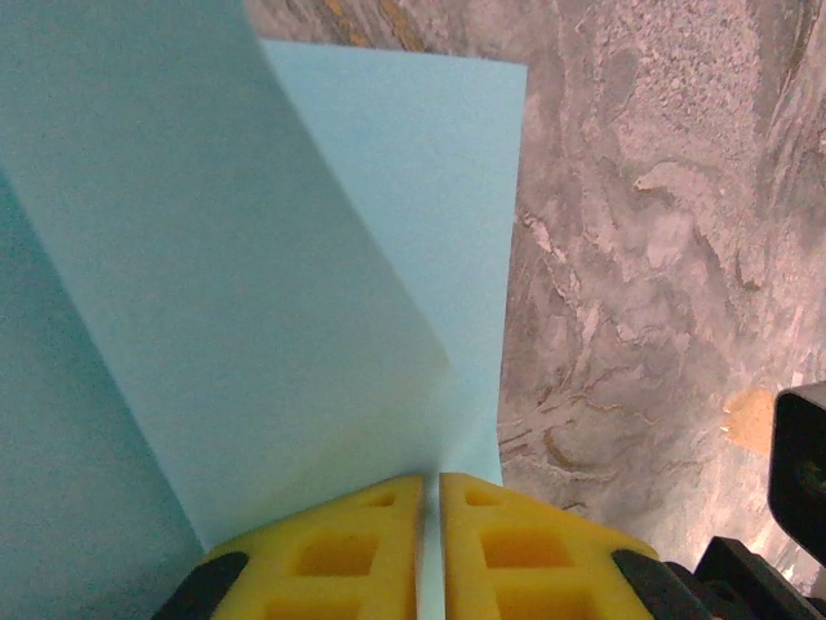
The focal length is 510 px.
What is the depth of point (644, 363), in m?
0.145
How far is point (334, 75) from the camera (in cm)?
6.0
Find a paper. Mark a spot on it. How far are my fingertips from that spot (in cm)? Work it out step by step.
Where the fingertips would meet: at (426, 501), depth: about 9.3 cm
Paper: at (276, 248), depth: about 6.0 cm
Ahead = object depth - fingertip depth = 6.0 - 9.3 = -3.3 cm
Right of the fingertips: about -1.8 cm
Down from the fingertips: about -4.2 cm
Total distance = sqrt(ahead^2 + right^2 + down^2) = sqrt((-3.3)^2 + (-1.8)^2 + (-4.2)^2) = 5.6 cm
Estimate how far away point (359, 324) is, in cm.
7.0
